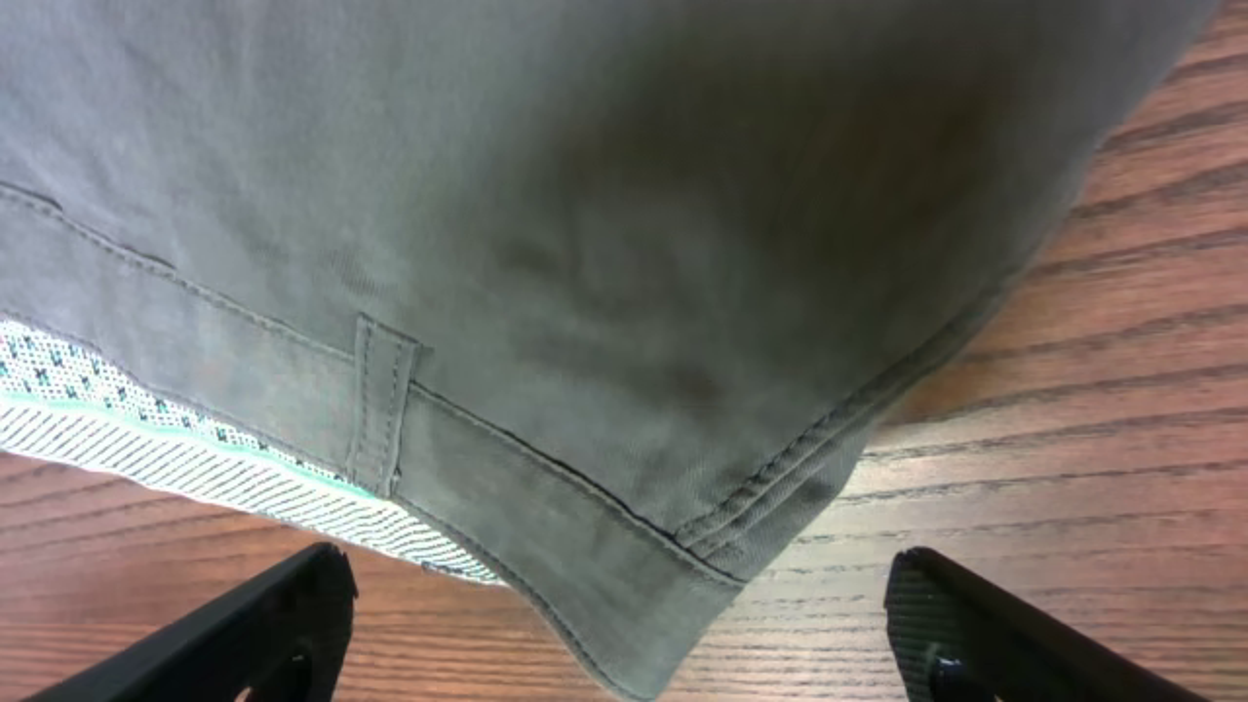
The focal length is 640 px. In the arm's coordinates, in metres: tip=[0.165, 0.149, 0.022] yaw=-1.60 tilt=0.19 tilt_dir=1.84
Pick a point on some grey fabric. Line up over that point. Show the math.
Grey fabric: pixel (691, 211)
Going straight down, the gripper lands at: (640, 485)
Gap right in the image ~ 0.007 m
Gap up in the image ~ 0.048 m
Image right, in the arm's axes = (cos(yaw), sin(yaw)) = (cos(-1.60), sin(-1.60)) = (-0.029, -1.000)
Image up, in the arm's axes = (-sin(yaw), cos(yaw)) = (1.000, -0.029)
Move = gap right * image right + gap up * image up = 0.007 * (-0.029, -1.000) + 0.048 * (1.000, -0.029) = (0.048, -0.008) m
Target = tip + move = (0.165, 0.149) + (0.048, -0.008) = (0.213, 0.141) m
Distance to move = sqrt(0.048**2 + (-0.008)**2) = 0.049 m
Already lined up (within 0.02 m)? 0.049 >= 0.02, so no
